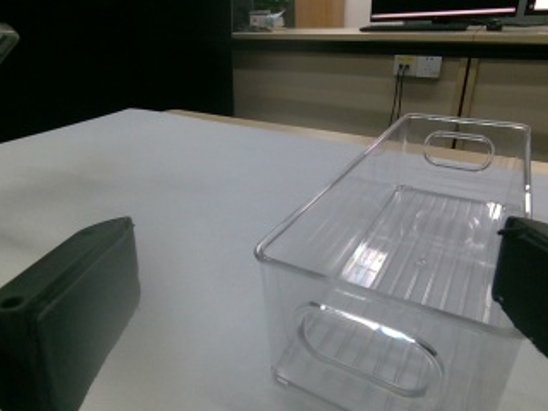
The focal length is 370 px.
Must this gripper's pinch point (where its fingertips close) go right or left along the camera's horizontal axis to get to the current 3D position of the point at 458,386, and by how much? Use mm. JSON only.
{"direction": "right", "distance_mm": 53}

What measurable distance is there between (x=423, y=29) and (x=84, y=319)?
1.728 metres

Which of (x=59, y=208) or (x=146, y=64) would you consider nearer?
(x=59, y=208)

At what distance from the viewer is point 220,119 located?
0.716 meters

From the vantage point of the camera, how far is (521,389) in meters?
0.172

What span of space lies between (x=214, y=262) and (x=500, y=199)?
0.253 meters

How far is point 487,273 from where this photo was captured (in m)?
0.246

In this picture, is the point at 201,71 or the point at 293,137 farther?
the point at 201,71

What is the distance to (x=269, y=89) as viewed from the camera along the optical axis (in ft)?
5.840

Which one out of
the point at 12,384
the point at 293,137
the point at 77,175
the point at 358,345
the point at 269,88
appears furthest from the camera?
the point at 269,88

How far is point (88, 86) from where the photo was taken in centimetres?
111.7

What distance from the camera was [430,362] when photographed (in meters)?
0.131

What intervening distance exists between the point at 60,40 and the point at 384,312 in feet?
3.836

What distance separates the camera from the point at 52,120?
1.040 metres

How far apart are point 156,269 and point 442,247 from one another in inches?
8.25

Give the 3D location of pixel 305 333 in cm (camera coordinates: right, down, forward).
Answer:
(1.4, 5.6, 16.5)

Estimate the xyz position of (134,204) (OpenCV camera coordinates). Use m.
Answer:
(-0.134, -0.001, 0.361)

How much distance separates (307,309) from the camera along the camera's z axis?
14.8cm

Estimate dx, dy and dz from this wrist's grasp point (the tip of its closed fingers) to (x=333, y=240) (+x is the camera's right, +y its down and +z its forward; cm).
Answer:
(2.6, 1.5, 11.9)

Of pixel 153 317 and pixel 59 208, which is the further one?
pixel 59 208

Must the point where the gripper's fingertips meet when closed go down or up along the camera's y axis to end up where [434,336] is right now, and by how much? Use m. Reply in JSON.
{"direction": "down", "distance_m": 0.037}

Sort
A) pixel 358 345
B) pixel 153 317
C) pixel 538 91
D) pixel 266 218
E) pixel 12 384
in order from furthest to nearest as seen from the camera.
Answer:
pixel 538 91
pixel 266 218
pixel 153 317
pixel 358 345
pixel 12 384

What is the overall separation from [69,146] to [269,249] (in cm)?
48.5

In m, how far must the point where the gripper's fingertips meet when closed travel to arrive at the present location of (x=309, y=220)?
0.080

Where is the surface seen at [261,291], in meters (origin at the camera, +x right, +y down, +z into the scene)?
(-0.008, 0.056, 0.242)

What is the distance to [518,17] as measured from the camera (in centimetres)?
145.0

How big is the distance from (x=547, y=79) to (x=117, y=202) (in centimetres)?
143.4
